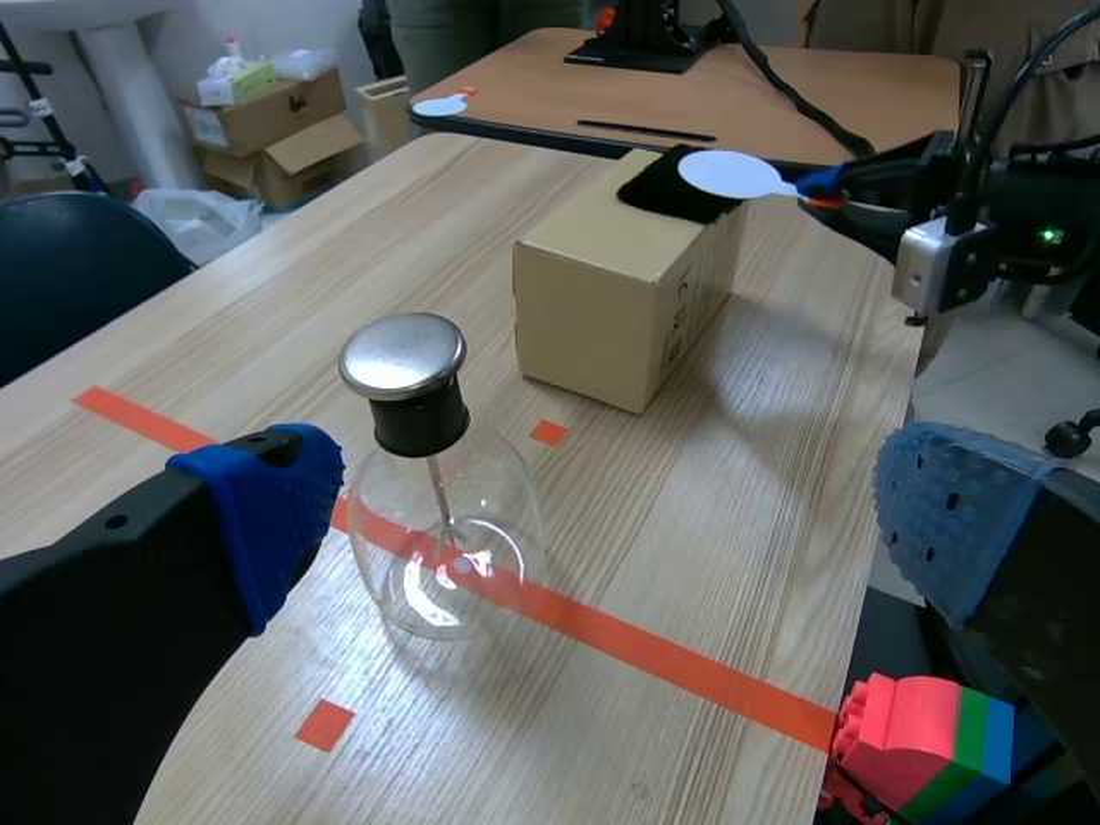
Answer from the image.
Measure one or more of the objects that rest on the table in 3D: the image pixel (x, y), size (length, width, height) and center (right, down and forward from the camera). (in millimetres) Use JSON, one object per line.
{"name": "clear glass bottle", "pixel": [446, 519], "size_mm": [79, 64, 154], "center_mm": [-50, 42, 304]}

